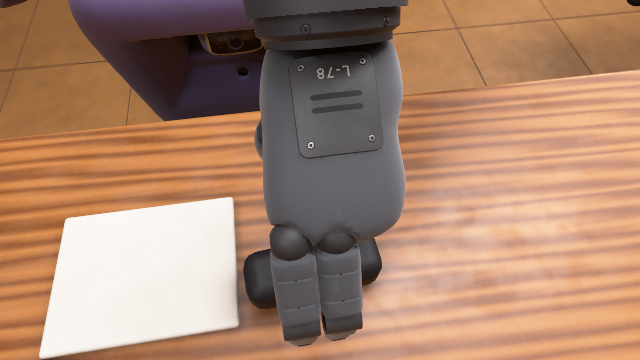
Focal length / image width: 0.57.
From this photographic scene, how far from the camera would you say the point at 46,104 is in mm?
1664

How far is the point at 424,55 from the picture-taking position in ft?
6.114

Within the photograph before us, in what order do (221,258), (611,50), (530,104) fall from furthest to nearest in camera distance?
1. (611,50)
2. (530,104)
3. (221,258)

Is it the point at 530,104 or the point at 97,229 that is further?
the point at 530,104

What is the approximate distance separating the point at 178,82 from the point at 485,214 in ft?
1.778

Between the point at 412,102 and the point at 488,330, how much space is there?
0.289m

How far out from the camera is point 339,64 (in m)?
0.145

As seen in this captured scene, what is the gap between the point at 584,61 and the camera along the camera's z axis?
1.863 meters

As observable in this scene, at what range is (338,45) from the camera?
0.438 feet

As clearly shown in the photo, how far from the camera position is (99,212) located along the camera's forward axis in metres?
0.413

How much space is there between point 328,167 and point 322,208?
0.053 ft

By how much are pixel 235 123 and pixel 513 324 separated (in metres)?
0.383

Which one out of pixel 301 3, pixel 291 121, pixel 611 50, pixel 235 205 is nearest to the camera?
pixel 301 3

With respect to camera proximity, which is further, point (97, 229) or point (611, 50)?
point (611, 50)

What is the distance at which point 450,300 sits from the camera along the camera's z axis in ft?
1.223

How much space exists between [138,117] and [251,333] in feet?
5.041

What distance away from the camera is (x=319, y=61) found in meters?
0.145

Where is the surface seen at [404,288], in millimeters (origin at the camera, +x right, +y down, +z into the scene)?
(86, 110, 378)

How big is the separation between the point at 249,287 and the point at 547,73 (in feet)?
6.528

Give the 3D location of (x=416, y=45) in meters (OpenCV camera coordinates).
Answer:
(0.492, -0.685, 1.898)

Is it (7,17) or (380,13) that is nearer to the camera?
(380,13)

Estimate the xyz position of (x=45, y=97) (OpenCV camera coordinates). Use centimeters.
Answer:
(-124.1, -37.3, 168.4)

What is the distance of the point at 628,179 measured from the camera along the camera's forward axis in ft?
1.466
